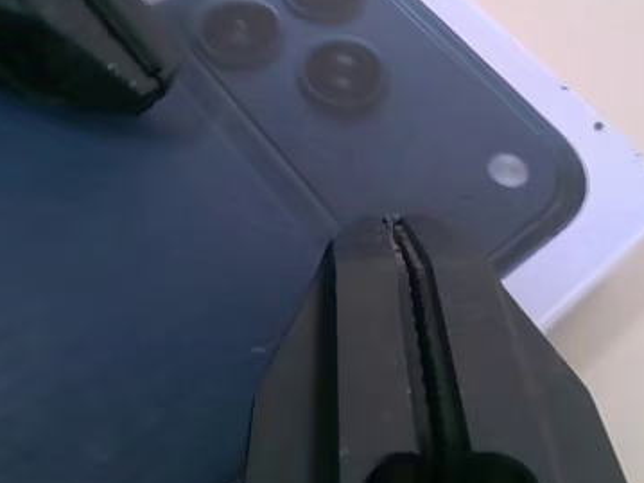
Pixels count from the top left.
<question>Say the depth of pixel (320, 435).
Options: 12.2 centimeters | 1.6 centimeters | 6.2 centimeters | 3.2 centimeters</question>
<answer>6.2 centimeters</answer>
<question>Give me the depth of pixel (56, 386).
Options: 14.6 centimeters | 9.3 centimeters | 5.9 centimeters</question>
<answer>9.3 centimeters</answer>
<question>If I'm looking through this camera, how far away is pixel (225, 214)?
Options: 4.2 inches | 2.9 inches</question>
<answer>4.2 inches</answer>
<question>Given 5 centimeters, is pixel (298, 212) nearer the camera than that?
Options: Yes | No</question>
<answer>No</answer>
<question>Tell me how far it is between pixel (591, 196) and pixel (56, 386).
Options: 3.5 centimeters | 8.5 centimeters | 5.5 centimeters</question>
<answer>8.5 centimeters</answer>
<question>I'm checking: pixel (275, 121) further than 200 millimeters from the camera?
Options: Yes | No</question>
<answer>No</answer>
